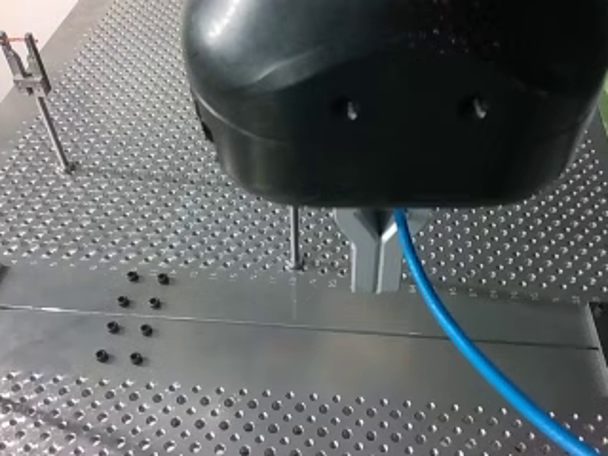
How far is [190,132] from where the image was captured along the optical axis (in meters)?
0.745

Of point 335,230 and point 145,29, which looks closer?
point 335,230

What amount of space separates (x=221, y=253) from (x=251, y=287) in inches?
2.24

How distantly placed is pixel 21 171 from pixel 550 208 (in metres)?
0.609

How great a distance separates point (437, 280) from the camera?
0.575m

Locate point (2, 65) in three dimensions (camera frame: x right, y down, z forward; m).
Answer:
(-0.913, -0.493, 1.816)

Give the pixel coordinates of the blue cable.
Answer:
(468, 346)

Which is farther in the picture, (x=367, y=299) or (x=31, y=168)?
(x=31, y=168)

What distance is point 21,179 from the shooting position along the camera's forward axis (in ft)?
2.240

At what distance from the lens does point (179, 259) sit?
1.961 ft

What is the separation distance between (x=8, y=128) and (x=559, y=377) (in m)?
0.695

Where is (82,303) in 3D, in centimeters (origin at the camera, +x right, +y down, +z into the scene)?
(-21.0, 7.2, 56.0)

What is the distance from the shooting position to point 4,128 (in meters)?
0.749

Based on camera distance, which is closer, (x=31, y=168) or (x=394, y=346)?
(x=394, y=346)

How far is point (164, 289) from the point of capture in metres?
0.571

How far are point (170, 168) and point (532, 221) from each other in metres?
0.422

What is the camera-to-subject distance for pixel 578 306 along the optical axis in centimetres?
55.0

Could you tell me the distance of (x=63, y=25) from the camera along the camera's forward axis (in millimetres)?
930
